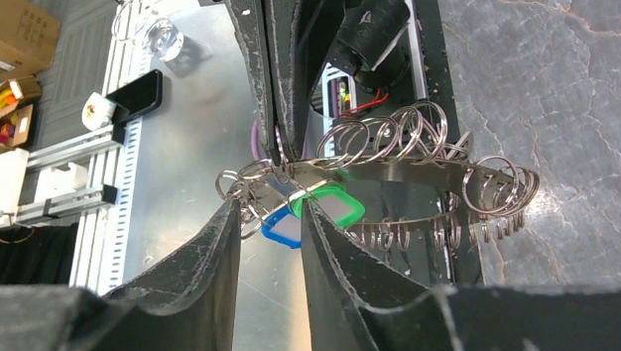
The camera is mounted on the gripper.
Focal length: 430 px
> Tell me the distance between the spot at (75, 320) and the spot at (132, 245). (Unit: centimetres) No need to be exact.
~66 centimetres
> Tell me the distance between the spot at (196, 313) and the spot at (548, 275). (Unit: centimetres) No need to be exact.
~41 centimetres
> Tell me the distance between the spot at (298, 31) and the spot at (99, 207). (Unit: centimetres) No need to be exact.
~66 centimetres
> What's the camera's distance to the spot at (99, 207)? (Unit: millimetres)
~694 millimetres
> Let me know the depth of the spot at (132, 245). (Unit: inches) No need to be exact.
~25 inches
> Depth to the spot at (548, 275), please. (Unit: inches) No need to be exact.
~16 inches
